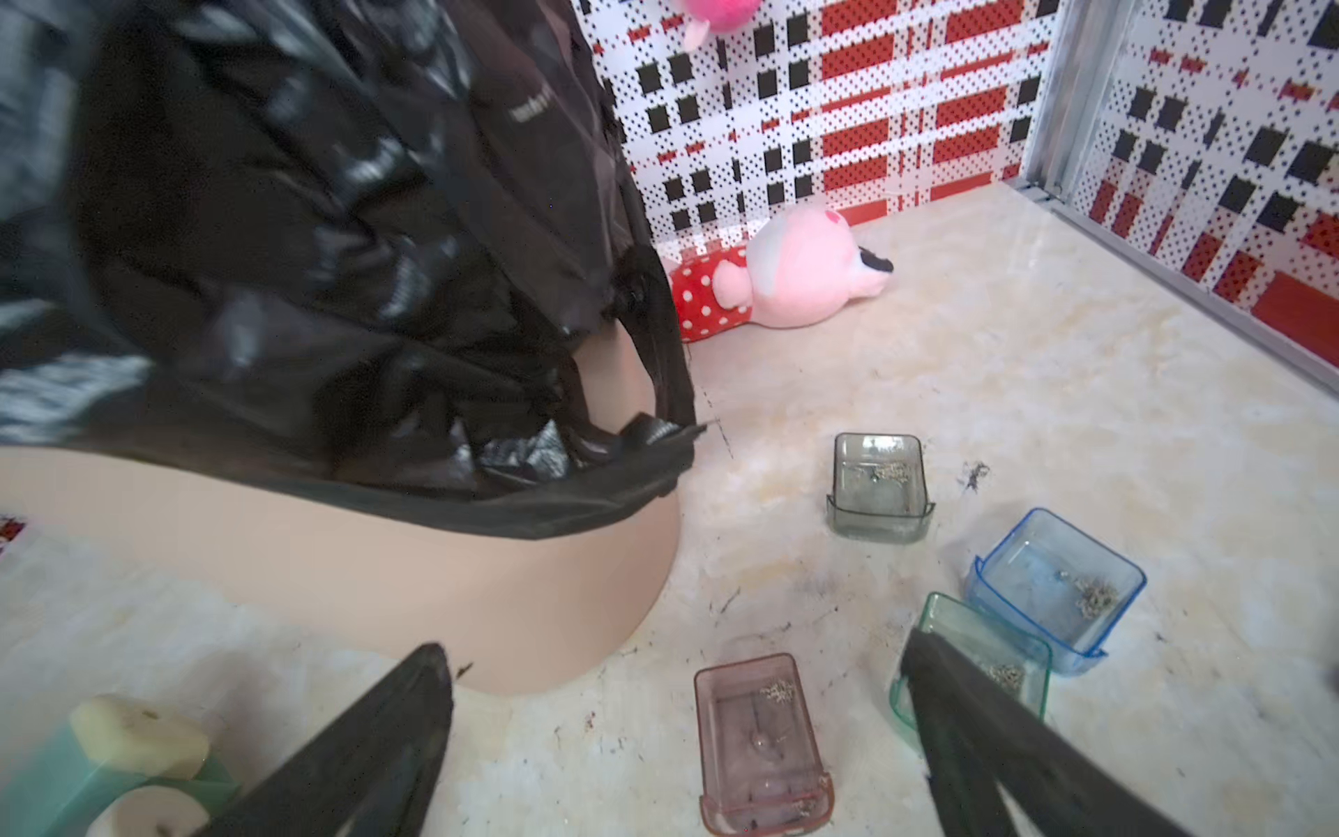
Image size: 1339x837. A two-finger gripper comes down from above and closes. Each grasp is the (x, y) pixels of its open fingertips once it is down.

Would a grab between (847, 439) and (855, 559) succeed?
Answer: Yes

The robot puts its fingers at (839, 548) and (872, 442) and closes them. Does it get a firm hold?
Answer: Yes

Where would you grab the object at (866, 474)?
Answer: [[817, 492], [939, 499]]

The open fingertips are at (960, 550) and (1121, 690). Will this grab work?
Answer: Yes

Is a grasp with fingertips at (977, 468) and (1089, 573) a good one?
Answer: No

